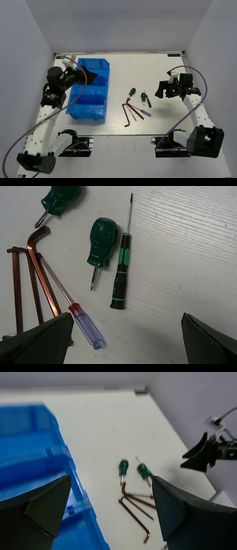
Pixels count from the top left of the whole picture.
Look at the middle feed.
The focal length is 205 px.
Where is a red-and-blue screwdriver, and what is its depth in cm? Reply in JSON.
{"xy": [84, 323], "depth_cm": 28.9}
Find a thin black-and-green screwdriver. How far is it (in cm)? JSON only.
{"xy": [121, 271], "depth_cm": 26.1}
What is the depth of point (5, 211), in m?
0.320
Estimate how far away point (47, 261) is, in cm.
30.8
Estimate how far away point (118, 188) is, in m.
0.260
